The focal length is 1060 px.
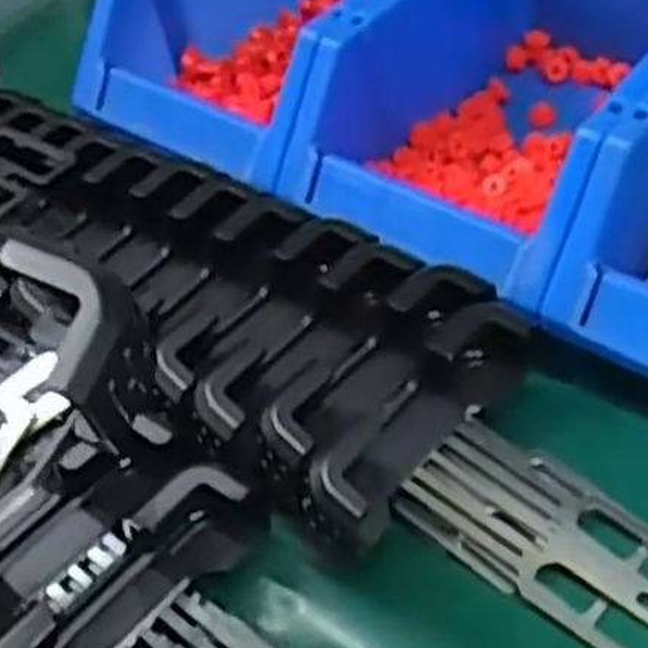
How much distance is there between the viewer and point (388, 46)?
432 millimetres

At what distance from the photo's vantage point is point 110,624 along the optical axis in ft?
1.04

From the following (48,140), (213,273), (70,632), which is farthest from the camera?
(48,140)

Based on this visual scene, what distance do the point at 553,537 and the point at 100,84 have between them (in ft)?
0.96

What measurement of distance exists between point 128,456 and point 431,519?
0.10 meters

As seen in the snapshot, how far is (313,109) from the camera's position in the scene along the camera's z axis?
406 mm

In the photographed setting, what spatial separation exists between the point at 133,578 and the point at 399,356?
114mm

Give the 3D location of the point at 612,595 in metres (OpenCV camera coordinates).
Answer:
(0.087, 0.082, 0.314)

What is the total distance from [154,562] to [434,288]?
12.4 centimetres

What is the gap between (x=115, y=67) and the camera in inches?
18.99

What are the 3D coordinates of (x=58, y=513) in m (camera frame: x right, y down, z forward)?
(-0.083, 0.060, 0.343)

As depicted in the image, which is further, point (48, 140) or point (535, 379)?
point (48, 140)

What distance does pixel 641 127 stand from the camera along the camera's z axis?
343 millimetres

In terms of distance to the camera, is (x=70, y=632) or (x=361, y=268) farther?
(x=361, y=268)

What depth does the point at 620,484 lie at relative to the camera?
34.3 centimetres

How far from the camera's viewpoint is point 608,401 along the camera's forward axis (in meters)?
0.36

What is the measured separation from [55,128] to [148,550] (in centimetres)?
20.6

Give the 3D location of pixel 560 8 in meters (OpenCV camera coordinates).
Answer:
(0.109, -0.145, 0.482)

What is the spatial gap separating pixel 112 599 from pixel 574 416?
6.30 inches

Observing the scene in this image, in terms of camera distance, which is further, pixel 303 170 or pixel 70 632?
pixel 303 170

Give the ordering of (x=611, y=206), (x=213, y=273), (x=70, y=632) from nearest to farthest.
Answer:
(x=70, y=632)
(x=611, y=206)
(x=213, y=273)

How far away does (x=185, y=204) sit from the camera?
403 millimetres

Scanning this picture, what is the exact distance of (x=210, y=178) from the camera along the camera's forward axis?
1.362 ft
